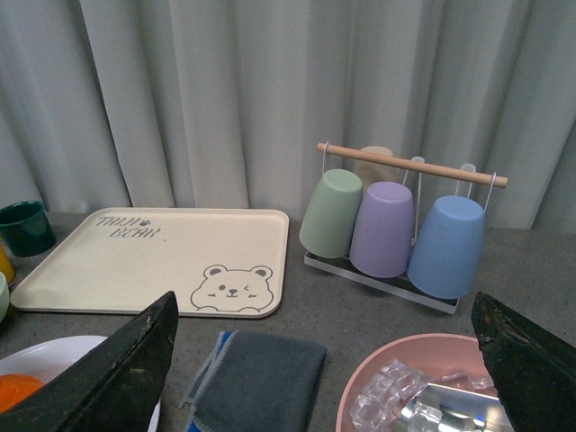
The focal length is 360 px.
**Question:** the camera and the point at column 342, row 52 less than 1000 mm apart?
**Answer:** Yes.

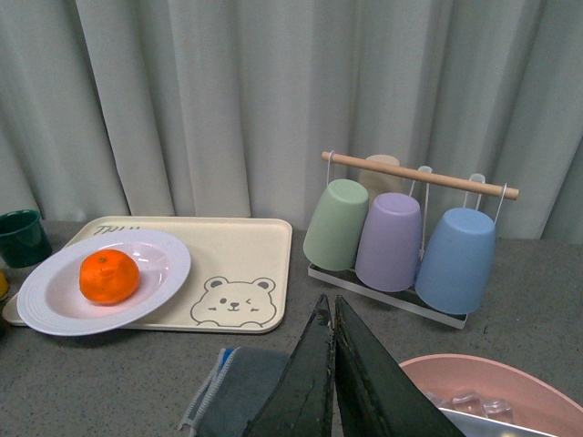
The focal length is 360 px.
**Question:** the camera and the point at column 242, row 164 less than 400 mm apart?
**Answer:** No.

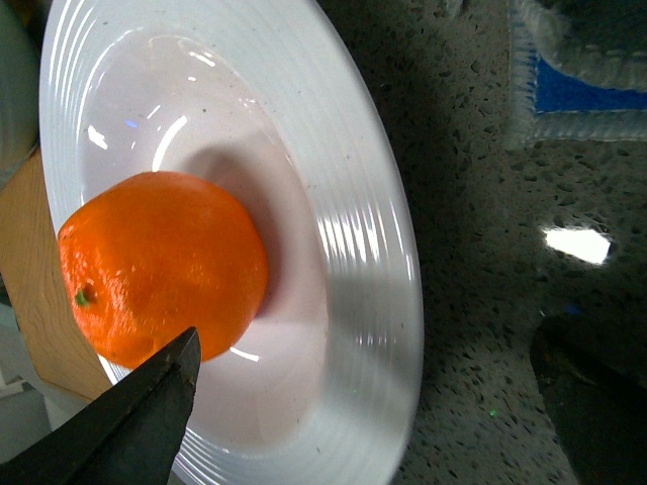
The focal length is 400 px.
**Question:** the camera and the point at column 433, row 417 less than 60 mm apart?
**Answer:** No.

